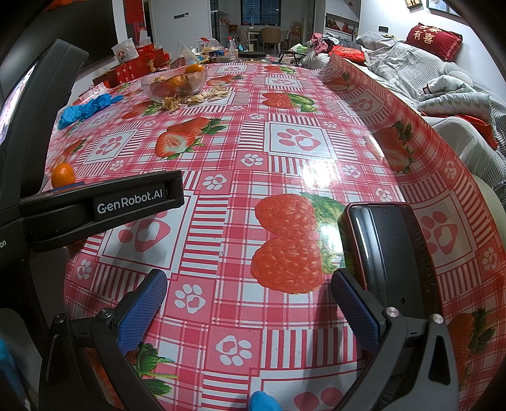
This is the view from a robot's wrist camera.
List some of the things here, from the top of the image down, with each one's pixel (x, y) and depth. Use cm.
1. orange tangerine: [194, 68]; 26.3 cm
2. red gift box: [120, 77]; 125.3 cm
3. clear fruit bowl: [158, 85]; 24.2 cm

